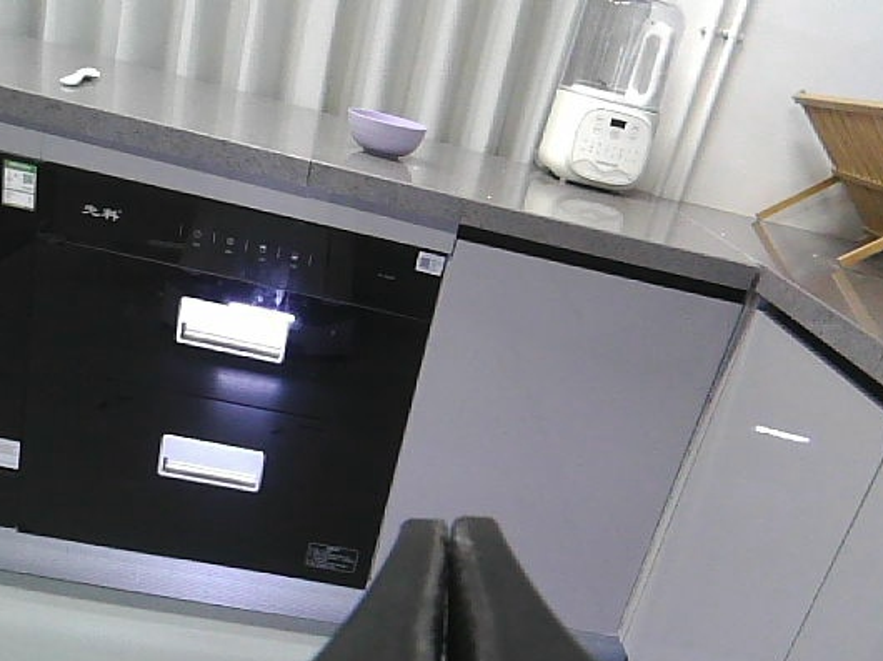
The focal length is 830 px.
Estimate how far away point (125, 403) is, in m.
1.324
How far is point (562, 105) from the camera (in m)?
1.658
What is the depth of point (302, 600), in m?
1.504
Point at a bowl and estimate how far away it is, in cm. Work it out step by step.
Position in the image: (384, 134)
Edge pixels: (350, 126), (419, 143)
Size in pixels = √((419 − 350)² + (143 − 126)²) = 71 px
True size ≈ 11.9 cm
Depth = focal length × true size / size in pixels = 830 × 11.9 / 71 = 139.1 cm
